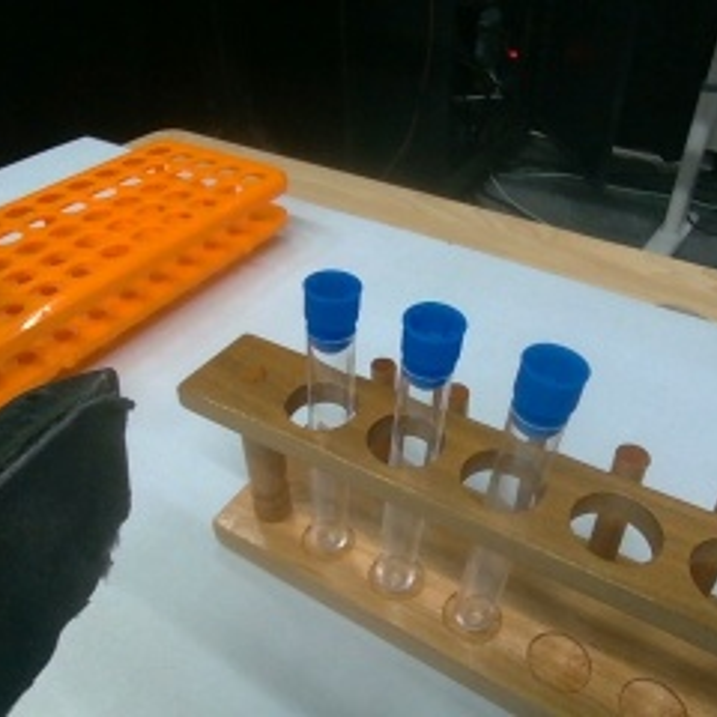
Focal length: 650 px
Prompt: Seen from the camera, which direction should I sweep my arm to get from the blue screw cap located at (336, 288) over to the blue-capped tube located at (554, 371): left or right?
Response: right

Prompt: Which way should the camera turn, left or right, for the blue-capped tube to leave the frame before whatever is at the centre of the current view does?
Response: left

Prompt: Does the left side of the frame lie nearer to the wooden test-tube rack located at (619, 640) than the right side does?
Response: no

